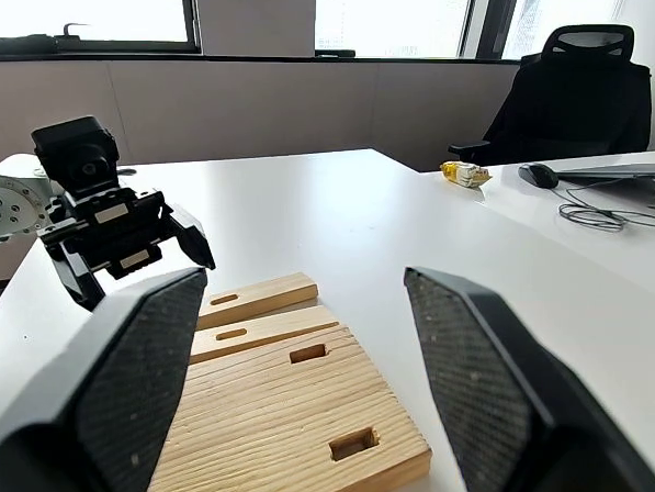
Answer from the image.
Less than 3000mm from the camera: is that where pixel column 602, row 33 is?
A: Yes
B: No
A
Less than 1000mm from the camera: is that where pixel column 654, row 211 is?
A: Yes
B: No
A
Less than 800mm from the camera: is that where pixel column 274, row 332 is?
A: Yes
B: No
A
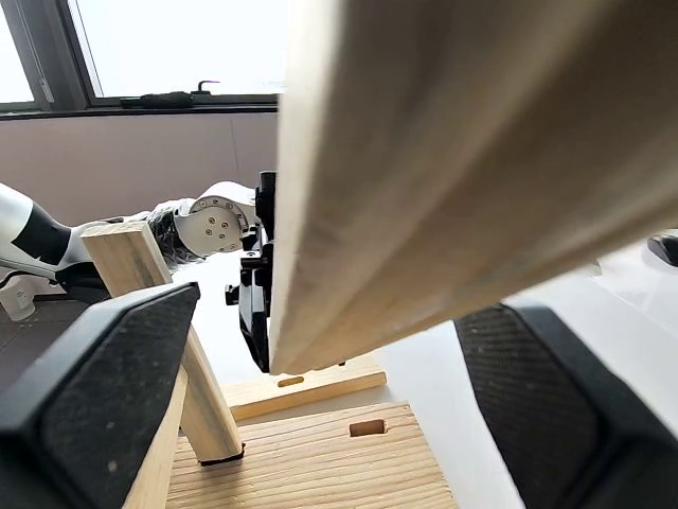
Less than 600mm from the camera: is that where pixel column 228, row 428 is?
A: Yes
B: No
A
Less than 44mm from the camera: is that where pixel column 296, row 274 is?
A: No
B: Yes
A
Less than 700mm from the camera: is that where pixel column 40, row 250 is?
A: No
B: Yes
B
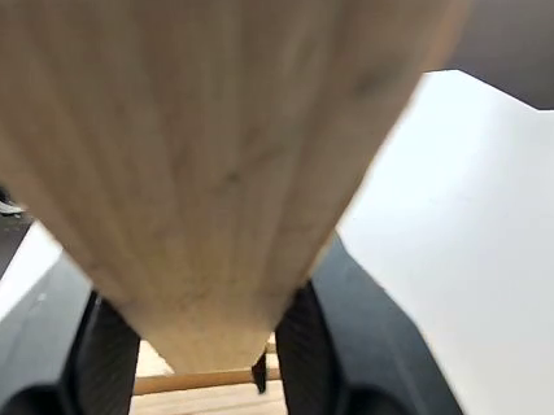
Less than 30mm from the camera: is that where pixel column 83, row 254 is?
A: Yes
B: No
B
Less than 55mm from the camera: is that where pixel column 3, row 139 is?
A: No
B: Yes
B
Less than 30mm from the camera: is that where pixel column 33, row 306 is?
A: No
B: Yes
A
